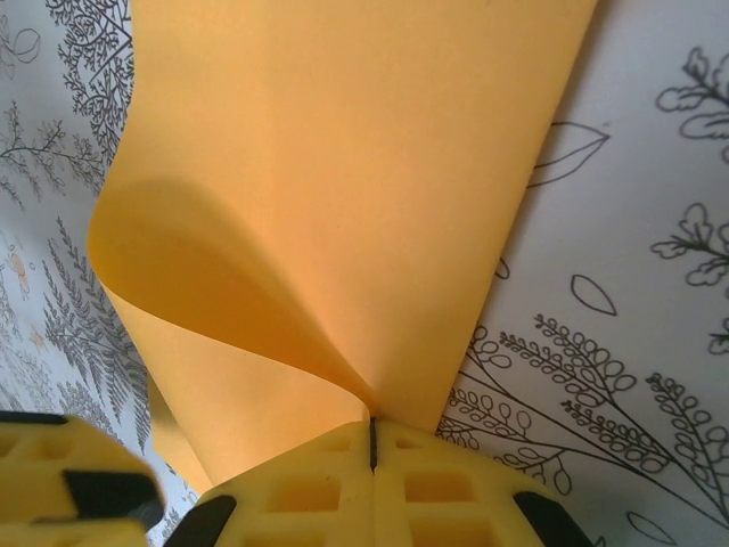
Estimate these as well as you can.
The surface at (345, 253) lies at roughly 8.2 centimeters from the camera.
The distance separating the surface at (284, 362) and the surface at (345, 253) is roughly 3.3 centimeters.
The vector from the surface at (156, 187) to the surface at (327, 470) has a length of 7.9 centimeters.
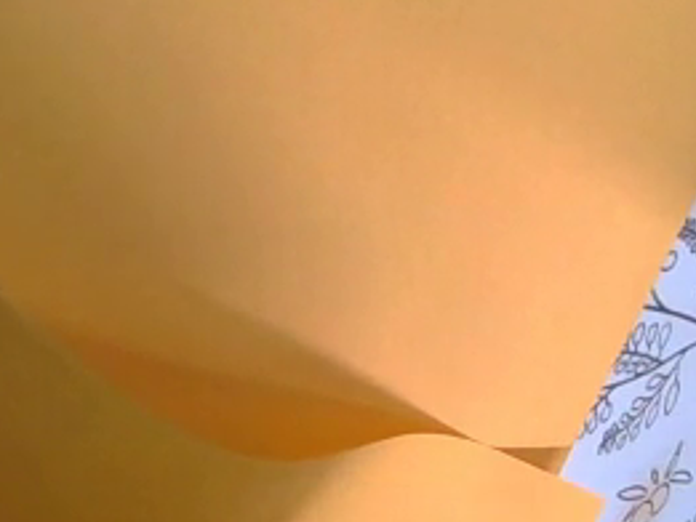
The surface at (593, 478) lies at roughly 12.9 centimeters from the camera.
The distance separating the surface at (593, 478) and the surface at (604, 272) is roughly 3.0 centimeters.
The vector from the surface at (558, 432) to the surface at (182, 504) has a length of 5.3 centimeters.
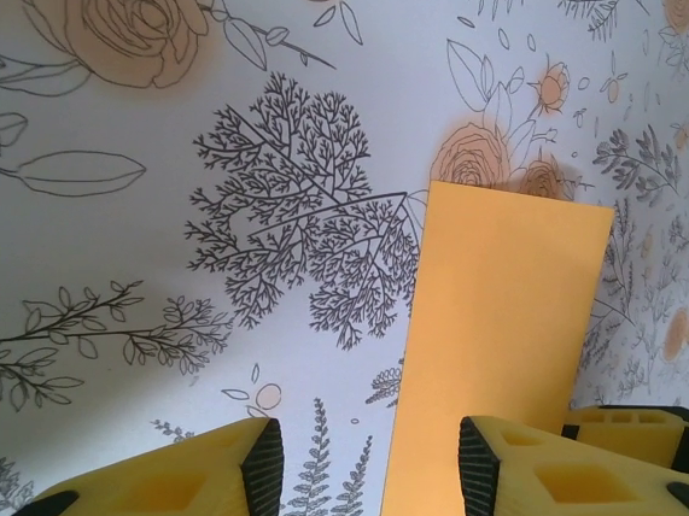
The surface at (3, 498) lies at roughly 9.0 centimeters from the camera.
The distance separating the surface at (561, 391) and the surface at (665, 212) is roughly 14.2 centimeters.
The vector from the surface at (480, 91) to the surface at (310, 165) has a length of 6.7 centimeters.
